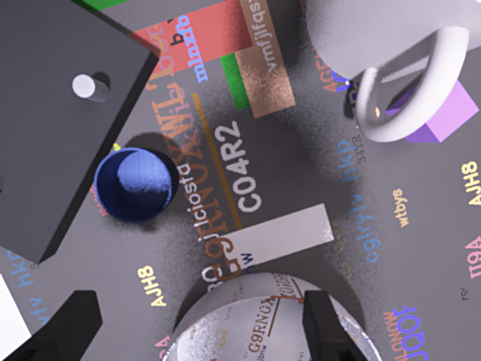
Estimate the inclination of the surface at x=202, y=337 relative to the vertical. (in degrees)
approximately 90 deg
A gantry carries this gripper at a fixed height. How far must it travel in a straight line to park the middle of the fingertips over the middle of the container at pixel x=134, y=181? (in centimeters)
approximately 5.7 cm
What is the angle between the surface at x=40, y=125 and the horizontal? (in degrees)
approximately 0 deg
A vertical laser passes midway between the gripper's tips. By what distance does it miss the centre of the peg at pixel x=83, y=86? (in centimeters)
approximately 10.7 cm
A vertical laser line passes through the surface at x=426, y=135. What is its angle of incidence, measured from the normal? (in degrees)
approximately 90 deg
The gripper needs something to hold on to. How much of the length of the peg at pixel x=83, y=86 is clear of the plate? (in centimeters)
approximately 1.5 cm
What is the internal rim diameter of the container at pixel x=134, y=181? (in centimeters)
approximately 3.7 cm
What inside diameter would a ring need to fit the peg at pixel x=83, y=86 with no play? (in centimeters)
approximately 1.0 cm
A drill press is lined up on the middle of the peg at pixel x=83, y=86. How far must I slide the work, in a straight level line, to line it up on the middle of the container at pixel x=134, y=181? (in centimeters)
approximately 5.2 cm
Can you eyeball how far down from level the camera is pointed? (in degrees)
approximately 82 deg
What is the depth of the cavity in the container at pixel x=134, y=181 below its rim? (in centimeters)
approximately 2.3 cm
